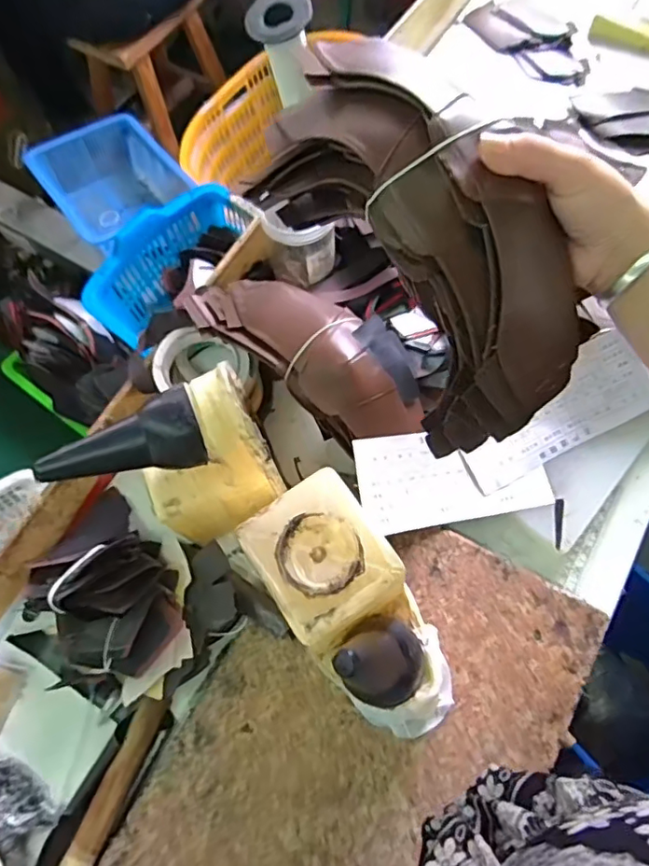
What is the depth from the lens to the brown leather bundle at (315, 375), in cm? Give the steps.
Opposite edges: (230, 282), (411, 433)
Real size across the line of sight ≈ 24.7 cm
Size in the image = √((411 − 230)² + (433 − 282)²) = 236 px
Focal length ≈ 560 px
Distance from the camera = focal length × real size ÷ size in the image = 560 × 24.7 ÷ 236 = 58.6 cm
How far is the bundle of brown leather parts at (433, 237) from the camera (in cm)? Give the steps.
Opposite edges: (307, 50), (555, 398)
Real size across the line of sight ≈ 26.6 cm
Size in the image = √((555 − 307)² + (398 − 50)²) = 427 px
Distance from the camera = focal length × real size ÷ size in the image = 560 × 26.6 ÷ 427 = 34.9 cm
